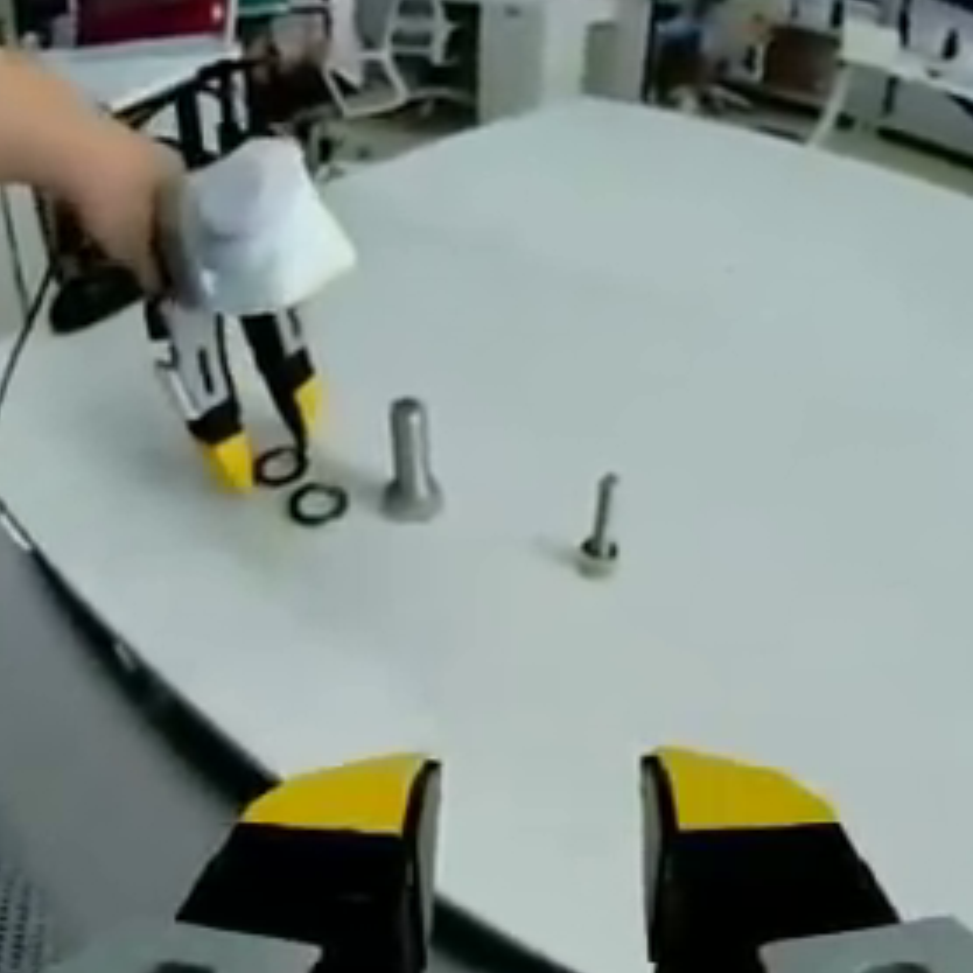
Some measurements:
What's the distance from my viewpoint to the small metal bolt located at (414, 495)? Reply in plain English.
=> From the lens, the small metal bolt located at (414, 495) is about 40 centimetres away.
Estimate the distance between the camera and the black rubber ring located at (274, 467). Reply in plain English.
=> In camera coordinates, the black rubber ring located at (274, 467) has a depth of 43 centimetres.
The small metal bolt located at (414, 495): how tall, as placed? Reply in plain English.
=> The small metal bolt located at (414, 495) rises 7 centimetres from the work surface.
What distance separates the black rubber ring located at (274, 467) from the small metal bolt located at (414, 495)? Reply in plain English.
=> From the black rubber ring located at (274, 467) to the small metal bolt located at (414, 495) it is 10 centimetres.
